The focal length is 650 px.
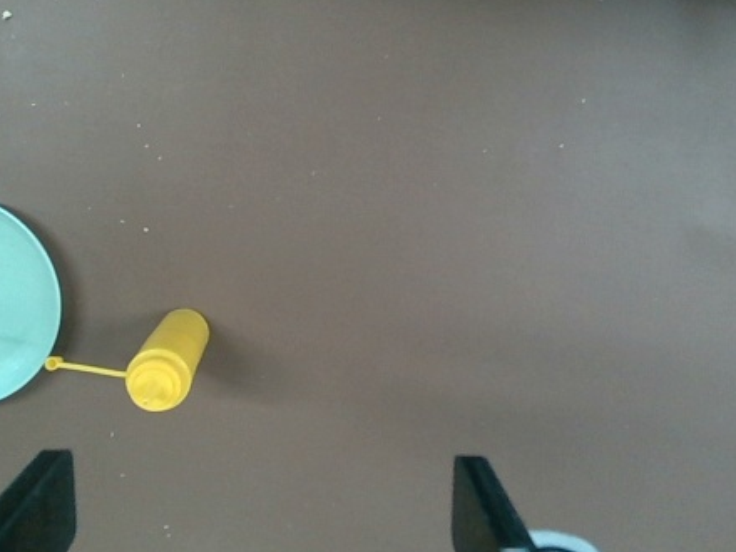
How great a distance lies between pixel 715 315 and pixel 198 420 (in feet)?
1.676

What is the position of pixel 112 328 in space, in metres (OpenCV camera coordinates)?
(-0.241, 0.050, 0.597)

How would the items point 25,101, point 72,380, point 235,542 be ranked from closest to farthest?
point 25,101, point 72,380, point 235,542

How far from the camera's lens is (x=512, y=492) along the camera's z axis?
0.666 metres

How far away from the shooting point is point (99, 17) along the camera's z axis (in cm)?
54.9

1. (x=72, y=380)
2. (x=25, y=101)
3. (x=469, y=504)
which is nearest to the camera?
(x=469, y=504)

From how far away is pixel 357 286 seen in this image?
61.5cm

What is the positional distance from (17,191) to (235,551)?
0.406 m

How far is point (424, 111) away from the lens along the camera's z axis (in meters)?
0.595

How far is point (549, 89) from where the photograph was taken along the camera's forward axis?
60.4 centimetres

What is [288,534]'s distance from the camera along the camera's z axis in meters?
0.650

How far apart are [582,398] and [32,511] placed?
60.3 centimetres

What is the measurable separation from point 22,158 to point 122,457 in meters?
0.300

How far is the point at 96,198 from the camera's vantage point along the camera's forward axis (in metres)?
0.575

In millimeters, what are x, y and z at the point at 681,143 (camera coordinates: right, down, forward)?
(294, -126, 626)

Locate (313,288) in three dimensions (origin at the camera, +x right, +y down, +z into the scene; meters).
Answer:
(-0.052, 0.011, 0.611)

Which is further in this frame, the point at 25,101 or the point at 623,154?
the point at 623,154

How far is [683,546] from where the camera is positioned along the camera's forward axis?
2.284 feet

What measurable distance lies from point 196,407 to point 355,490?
176 millimetres

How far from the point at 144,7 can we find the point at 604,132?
439 millimetres

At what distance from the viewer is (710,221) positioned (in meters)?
0.642

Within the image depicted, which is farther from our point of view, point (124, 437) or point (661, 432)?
point (661, 432)

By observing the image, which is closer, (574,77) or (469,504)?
(469,504)
